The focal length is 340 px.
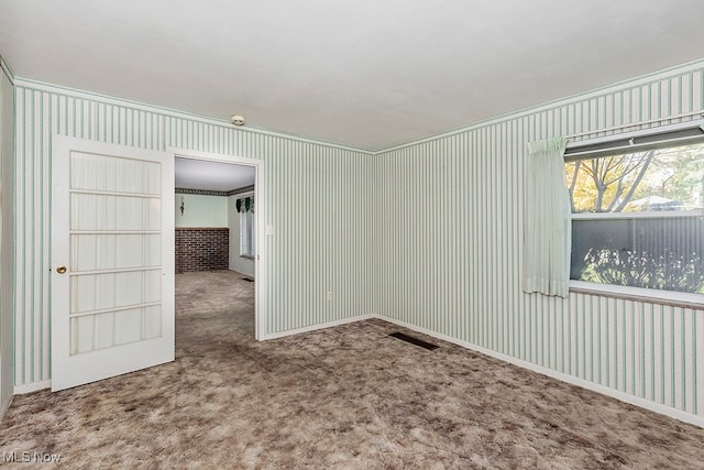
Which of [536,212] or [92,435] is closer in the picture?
[92,435]

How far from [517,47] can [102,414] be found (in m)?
3.77

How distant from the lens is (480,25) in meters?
1.96

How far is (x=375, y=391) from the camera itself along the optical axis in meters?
2.78

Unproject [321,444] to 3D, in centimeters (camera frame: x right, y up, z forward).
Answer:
(-19, -129, 210)

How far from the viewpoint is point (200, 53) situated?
7.43ft

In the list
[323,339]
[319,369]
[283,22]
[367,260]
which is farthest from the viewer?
[367,260]

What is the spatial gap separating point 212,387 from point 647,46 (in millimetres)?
3958

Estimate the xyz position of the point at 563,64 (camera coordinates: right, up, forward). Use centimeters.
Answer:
(149, 120, 240)

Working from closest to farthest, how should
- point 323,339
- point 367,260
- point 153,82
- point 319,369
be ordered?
point 153,82 < point 319,369 < point 323,339 < point 367,260

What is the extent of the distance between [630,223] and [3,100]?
4.78 meters

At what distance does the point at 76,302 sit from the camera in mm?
2902

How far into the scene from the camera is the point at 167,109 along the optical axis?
3.34 meters

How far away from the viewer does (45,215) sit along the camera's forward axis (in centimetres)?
281

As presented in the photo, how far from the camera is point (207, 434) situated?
2.19 metres

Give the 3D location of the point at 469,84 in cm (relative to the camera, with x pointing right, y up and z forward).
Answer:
(94, 121, 273)

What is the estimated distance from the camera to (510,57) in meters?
2.31

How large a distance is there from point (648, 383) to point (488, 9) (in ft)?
9.45

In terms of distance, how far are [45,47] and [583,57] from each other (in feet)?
11.7

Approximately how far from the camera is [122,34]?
2.05 m

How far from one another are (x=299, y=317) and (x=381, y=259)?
1445 millimetres

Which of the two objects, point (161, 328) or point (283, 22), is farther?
point (161, 328)

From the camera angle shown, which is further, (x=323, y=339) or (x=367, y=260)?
(x=367, y=260)
